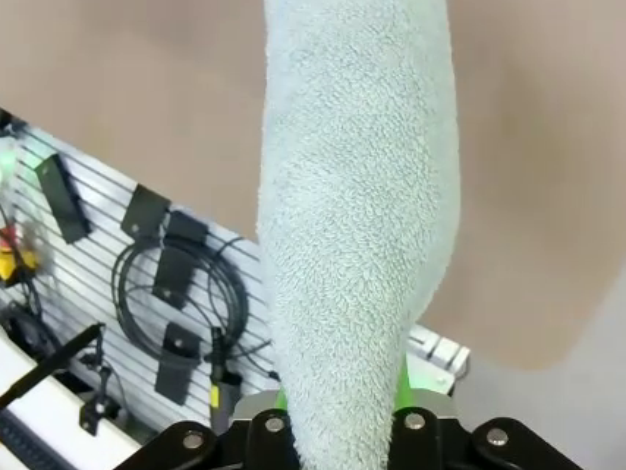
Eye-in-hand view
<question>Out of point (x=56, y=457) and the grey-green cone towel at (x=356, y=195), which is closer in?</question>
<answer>grey-green cone towel at (x=356, y=195)</answer>
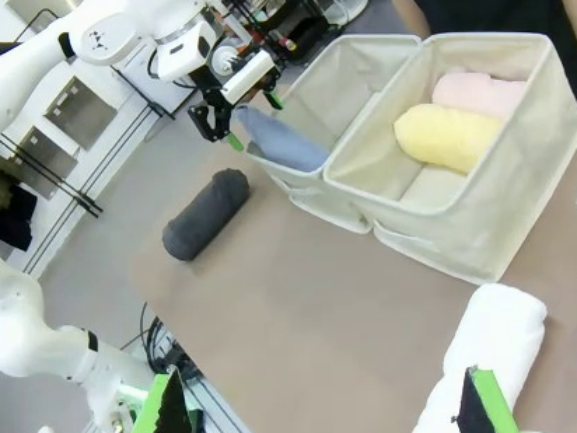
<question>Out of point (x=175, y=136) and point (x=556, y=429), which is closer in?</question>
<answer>point (x=556, y=429)</answer>
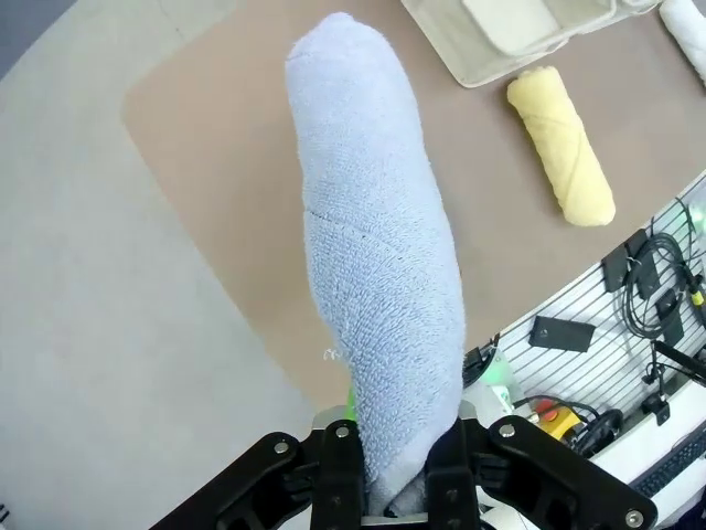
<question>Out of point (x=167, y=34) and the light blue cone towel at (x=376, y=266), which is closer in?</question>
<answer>light blue cone towel at (x=376, y=266)</answer>
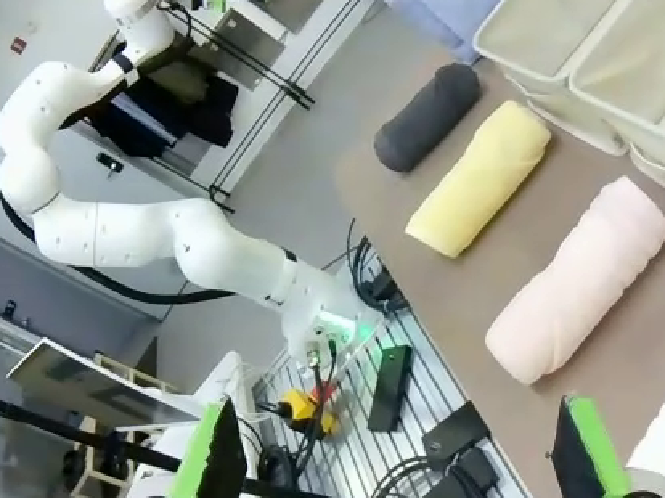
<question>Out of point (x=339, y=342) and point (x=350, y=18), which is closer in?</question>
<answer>point (x=339, y=342)</answer>
